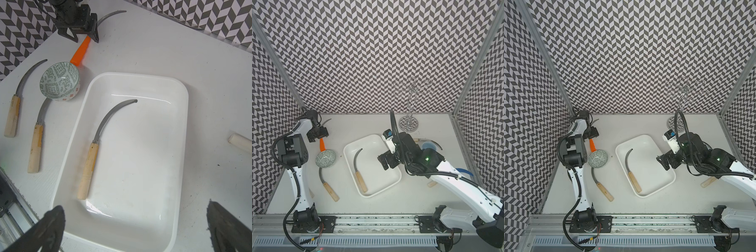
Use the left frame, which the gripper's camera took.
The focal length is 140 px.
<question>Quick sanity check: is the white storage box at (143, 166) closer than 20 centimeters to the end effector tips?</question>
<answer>no</answer>
